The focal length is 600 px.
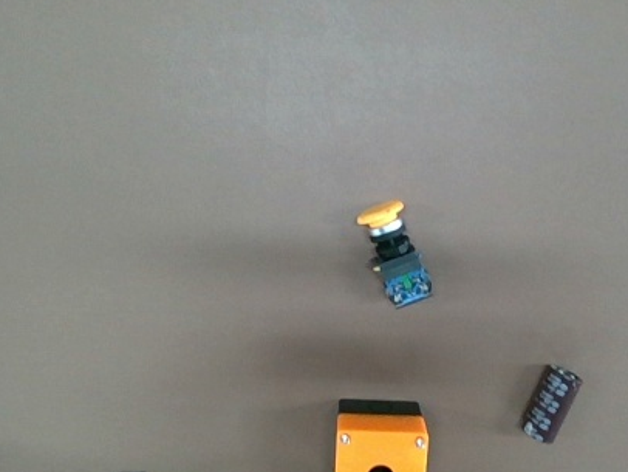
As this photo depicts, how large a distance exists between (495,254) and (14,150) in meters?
0.40

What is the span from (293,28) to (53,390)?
0.37 meters

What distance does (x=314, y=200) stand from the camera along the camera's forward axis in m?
0.49

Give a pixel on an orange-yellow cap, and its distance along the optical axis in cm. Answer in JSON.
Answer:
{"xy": [381, 214], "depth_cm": 46.1}

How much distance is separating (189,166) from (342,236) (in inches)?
5.32

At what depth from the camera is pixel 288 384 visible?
0.52 m

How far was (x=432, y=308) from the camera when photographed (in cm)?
50.1

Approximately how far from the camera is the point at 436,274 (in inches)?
19.55

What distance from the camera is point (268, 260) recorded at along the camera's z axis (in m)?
0.50

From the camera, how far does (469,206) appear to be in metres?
0.49

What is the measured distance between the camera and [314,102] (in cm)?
48.3

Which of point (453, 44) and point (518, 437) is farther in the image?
point (518, 437)

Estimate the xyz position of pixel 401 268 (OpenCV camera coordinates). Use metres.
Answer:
(0.069, 0.026, 0.470)

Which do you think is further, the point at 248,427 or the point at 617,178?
the point at 248,427

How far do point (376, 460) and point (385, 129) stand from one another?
26.3 cm

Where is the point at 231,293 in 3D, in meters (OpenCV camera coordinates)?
(-0.069, 0.049, 0.510)

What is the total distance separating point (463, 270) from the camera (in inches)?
19.48
